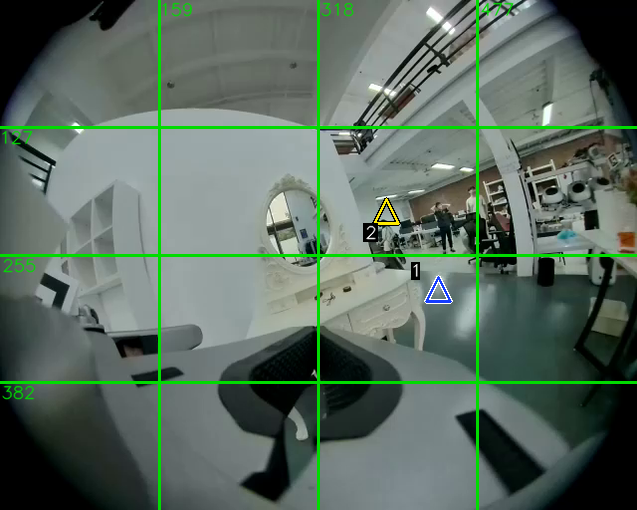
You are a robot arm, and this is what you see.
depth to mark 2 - 5.24 metres.
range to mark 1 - 1.99 metres.
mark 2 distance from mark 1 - 3.96 metres.
